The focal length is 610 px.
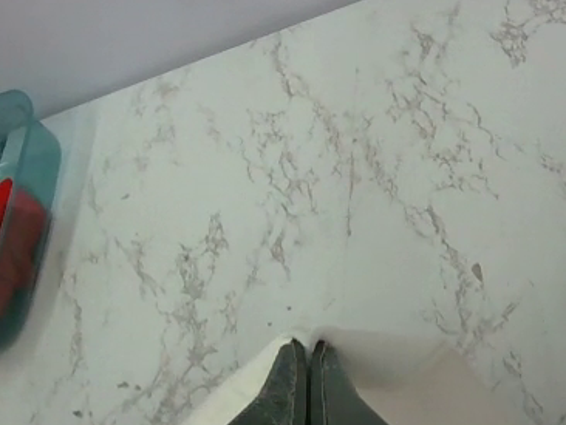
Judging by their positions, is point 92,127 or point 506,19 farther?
point 92,127

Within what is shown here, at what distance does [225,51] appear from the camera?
2.410 ft

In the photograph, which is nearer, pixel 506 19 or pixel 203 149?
pixel 506 19

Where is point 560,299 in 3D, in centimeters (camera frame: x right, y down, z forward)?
(19.1, 5.9, 40.0)

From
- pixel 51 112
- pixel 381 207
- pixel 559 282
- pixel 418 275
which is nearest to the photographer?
pixel 559 282

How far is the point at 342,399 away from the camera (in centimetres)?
10.2

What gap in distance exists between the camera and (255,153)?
0.63m

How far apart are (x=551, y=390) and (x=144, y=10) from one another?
0.57 meters

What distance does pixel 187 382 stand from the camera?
0.55m

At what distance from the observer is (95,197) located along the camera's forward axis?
0.75 meters

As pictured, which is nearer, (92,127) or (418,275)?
(418,275)

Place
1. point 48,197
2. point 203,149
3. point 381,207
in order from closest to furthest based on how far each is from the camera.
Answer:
point 381,207, point 203,149, point 48,197

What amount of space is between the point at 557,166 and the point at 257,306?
10.83 inches

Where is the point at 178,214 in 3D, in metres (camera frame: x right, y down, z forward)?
(-0.110, 0.003, 0.654)

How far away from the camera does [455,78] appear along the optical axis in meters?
0.54

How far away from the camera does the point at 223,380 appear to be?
52.4 cm

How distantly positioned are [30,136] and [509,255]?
0.59 meters

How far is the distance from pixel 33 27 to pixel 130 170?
0.20 metres

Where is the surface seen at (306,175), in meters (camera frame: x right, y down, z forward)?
(0.023, -0.034, 0.579)

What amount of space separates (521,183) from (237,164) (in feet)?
0.96

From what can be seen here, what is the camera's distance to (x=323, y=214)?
0.55 meters

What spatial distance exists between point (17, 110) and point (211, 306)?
17.83 inches

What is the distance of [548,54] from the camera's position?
1.622ft
